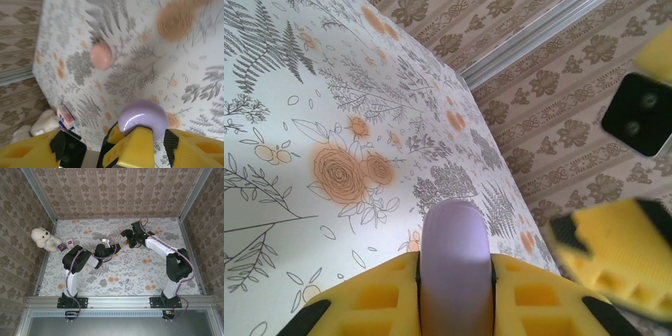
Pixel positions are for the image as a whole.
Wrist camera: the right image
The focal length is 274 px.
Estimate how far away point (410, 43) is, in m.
0.44
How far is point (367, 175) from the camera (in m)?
0.20
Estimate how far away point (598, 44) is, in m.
0.61
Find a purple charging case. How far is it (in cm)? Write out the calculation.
Position in the image: (455, 234)
Edge pixels: (419, 269), (491, 267)
Apparent size = sqrt((491 - 419)^2 + (269 - 267)^2) = 72 px
True size ≈ 1.9 cm
Depth = focal length * true size / apparent size = 274 * 1.9 / 72 = 7.2 cm
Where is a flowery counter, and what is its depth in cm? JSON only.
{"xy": [329, 98], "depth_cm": 20.9}
